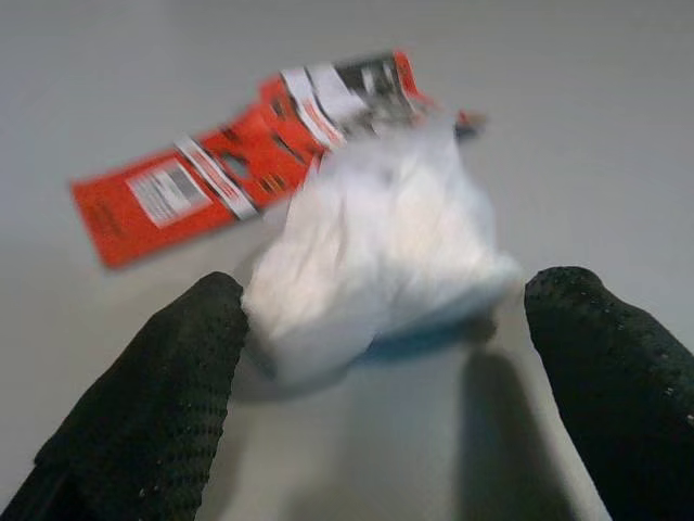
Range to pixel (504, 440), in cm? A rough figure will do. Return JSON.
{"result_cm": 10}
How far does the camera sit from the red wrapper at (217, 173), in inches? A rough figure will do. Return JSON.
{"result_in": 6}
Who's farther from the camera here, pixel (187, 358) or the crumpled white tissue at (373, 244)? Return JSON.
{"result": "crumpled white tissue at (373, 244)"}
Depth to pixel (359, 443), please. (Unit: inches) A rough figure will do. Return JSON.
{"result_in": 4}
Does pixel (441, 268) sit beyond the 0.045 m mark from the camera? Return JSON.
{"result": true}
